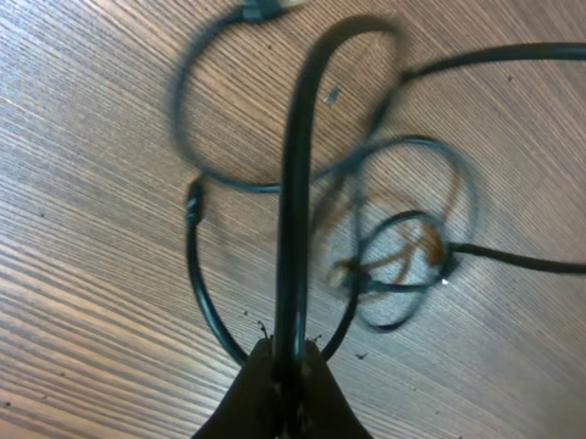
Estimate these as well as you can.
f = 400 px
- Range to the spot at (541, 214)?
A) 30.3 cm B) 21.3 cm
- A) 30.3 cm
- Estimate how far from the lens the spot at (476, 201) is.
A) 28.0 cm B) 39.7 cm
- A) 28.0 cm
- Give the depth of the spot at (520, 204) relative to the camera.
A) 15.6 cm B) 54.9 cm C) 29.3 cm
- C) 29.3 cm
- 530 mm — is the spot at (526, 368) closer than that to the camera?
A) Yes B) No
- A) Yes
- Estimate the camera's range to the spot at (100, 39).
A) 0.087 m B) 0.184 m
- B) 0.184 m
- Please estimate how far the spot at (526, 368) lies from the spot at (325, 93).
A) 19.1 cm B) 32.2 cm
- B) 32.2 cm
